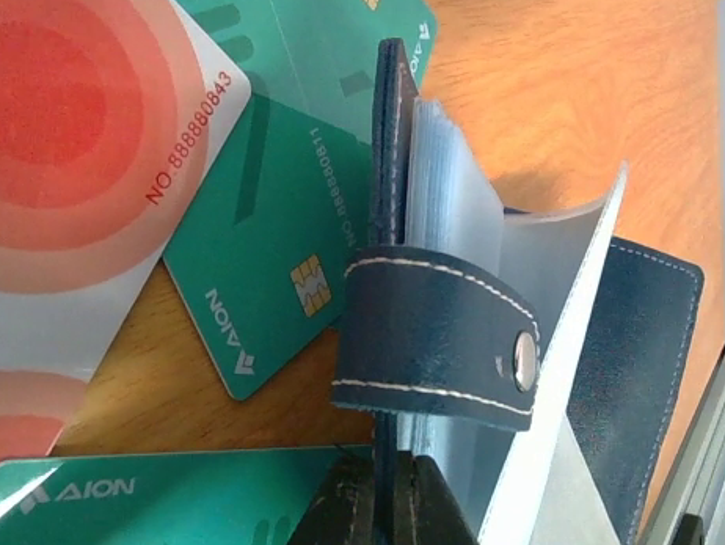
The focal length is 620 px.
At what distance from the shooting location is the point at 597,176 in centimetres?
25.2

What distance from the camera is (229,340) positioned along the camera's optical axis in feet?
0.366

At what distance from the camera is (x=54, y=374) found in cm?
8.8

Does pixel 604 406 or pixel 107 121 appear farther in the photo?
pixel 604 406

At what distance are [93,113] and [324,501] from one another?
0.064 m

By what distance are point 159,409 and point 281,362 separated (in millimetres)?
27

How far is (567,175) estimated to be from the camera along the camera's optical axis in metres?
0.228

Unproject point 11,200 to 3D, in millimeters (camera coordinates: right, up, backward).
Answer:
(-47, 10, -83)

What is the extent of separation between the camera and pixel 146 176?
98 mm

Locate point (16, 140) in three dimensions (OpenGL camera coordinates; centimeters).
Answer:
(-4.6, 1.8, -8.3)

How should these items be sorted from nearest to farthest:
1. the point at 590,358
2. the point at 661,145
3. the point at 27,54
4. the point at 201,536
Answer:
the point at 27,54
the point at 201,536
the point at 590,358
the point at 661,145

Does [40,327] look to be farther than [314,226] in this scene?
No

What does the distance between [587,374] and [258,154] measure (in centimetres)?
11.1

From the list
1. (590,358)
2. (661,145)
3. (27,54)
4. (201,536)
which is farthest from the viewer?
(661,145)

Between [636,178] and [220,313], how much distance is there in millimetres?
248

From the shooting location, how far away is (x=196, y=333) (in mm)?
108

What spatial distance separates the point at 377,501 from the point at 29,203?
0.062 m

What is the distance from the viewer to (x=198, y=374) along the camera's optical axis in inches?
4.25

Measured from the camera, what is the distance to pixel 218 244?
0.109 meters

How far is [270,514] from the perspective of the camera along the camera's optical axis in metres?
0.121

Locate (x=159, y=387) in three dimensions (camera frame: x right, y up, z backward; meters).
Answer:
(-0.034, -0.019, -0.102)

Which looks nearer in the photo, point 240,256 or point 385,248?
point 385,248

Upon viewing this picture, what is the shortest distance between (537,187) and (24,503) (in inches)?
6.88
